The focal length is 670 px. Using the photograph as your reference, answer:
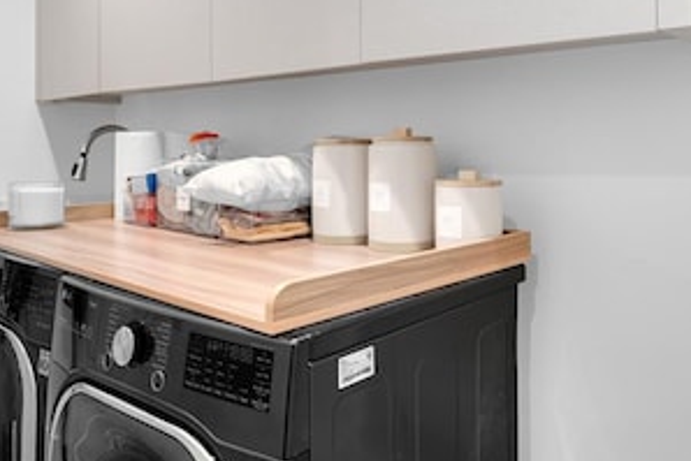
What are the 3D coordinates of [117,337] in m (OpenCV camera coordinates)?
(-0.36, 0.16, 1.15)

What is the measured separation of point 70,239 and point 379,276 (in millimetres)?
989

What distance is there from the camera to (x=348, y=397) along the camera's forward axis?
1021 mm

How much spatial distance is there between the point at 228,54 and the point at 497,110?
0.67 metres

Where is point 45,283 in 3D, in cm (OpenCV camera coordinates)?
(-59, 10, 144)

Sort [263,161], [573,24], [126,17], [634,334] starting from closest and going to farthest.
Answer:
[573,24] → [634,334] → [263,161] → [126,17]

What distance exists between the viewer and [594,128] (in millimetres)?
1292

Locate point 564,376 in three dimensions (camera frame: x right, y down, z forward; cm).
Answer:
(46, 30, 142)

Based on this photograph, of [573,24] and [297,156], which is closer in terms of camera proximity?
[573,24]

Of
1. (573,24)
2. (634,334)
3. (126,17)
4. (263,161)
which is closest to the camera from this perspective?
(573,24)

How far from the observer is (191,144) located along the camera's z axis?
2.00 metres

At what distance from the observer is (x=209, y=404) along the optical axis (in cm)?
101

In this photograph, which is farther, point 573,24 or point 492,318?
point 492,318

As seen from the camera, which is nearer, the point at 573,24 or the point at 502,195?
the point at 573,24

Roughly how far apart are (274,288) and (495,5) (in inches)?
22.8

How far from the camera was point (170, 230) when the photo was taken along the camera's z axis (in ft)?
5.98

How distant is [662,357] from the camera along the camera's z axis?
127cm

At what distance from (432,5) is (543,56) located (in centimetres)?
33

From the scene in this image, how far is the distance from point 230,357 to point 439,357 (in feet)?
1.28

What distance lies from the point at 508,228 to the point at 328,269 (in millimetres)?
504

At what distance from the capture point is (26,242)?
175 centimetres

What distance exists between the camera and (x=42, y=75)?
8.33ft

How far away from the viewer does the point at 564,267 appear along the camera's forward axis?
1.38 meters
